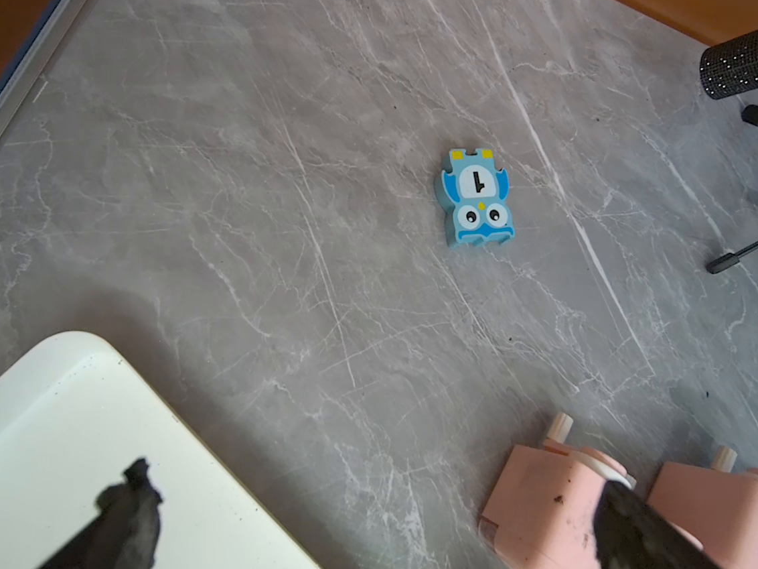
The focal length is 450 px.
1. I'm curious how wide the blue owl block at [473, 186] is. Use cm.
5.4 cm
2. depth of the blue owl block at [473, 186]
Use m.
0.341 m.
